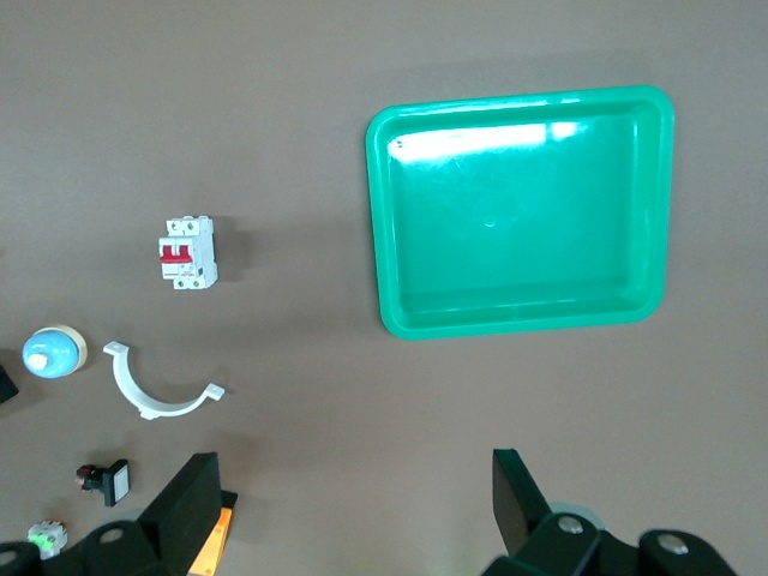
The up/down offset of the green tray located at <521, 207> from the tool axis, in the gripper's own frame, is 4 in up.
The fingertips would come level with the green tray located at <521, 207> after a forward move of 16 in.
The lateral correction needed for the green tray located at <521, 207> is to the right.
